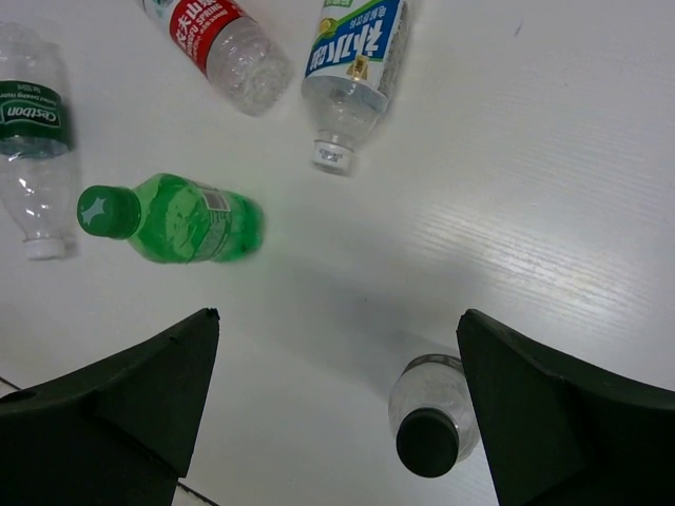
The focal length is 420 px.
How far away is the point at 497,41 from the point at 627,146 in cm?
12.6

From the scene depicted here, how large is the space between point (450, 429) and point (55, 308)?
0.44 m

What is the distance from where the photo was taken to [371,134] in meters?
0.35

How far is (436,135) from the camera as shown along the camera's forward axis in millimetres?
336

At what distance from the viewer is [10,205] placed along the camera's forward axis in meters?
0.39

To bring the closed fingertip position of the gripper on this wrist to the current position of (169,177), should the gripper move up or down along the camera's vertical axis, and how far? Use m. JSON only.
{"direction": "up", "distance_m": 0.076}

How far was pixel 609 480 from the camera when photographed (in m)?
0.07

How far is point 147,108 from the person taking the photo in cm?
40.9

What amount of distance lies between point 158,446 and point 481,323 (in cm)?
9.4

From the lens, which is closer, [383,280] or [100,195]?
[100,195]

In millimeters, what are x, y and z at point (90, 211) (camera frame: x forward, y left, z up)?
(232, 144, 26)

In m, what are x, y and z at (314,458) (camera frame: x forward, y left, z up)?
(0.366, 0.027, -0.177)

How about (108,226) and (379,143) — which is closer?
(108,226)

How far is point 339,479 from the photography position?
0.36 meters

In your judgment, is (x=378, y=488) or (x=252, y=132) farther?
(x=252, y=132)

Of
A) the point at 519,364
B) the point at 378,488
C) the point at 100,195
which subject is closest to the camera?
the point at 519,364

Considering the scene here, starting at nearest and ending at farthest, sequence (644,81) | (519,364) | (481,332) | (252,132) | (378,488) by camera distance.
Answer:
(519,364)
(481,332)
(644,81)
(378,488)
(252,132)

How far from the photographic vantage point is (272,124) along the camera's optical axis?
374mm

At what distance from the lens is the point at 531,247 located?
31.8 cm

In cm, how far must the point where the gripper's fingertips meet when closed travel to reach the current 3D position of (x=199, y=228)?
17.1

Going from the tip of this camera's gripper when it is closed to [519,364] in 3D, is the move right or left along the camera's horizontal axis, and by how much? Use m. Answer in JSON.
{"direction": "right", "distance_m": 0.044}

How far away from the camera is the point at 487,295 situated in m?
0.33

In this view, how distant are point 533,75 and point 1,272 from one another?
1.880ft

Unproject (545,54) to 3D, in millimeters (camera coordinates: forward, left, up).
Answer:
(314, -153, 156)

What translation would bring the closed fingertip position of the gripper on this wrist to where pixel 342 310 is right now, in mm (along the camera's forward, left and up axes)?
(209, 0, -23)

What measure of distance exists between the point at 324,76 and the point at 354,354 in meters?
0.22

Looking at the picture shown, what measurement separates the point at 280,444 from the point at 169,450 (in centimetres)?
29.3
